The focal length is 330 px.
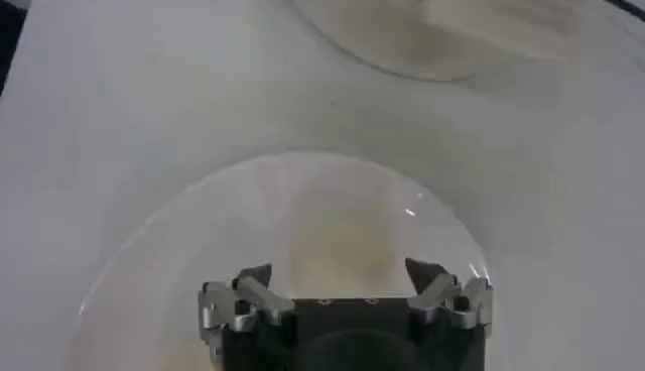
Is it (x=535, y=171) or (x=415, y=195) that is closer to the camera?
(x=415, y=195)

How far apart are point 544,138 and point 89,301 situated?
39.1cm

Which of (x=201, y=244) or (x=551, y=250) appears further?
(x=551, y=250)

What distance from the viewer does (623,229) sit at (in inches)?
12.76

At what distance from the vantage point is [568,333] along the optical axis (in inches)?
11.72

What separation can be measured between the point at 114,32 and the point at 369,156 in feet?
0.670

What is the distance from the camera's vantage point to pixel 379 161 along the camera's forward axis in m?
0.263

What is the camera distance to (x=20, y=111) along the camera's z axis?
21.1cm

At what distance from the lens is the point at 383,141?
26.6 centimetres

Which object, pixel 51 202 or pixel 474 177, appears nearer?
pixel 51 202

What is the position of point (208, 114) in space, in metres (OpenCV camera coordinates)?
(-0.085, -0.055, 0.237)

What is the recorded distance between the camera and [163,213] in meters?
0.219

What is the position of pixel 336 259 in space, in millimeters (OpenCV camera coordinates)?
(8, 51, 243)

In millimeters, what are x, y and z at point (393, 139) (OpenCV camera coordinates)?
(56, -41, 269)

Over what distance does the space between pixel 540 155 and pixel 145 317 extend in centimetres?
35.2

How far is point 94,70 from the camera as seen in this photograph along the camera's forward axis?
0.732 ft

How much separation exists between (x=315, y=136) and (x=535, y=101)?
21.9 centimetres

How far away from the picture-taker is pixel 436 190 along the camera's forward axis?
0.273m

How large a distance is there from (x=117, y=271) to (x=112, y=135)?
3.59 inches

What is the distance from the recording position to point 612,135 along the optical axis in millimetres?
329

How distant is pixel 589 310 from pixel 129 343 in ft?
1.273
